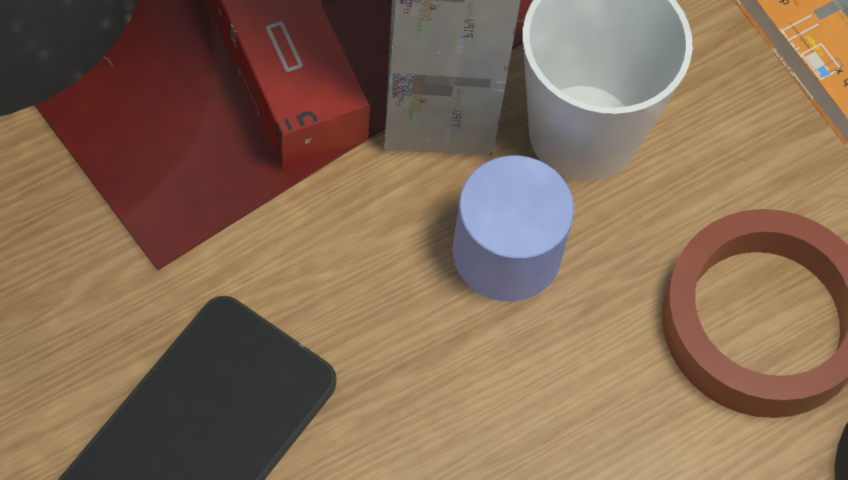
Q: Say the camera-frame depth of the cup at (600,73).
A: About 42.6 in from the camera.
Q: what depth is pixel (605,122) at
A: I'd estimate 39.2 in.
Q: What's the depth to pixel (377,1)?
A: Pixel (377,1) sits about 43.6 in away.
